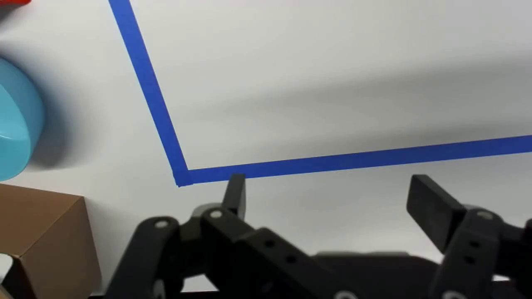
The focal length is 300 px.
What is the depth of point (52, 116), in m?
0.39
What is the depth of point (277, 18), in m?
0.31
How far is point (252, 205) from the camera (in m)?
0.41
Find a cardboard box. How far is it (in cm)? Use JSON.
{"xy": [62, 249], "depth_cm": 41.4}
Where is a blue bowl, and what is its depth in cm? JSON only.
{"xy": [29, 104], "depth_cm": 34.4}
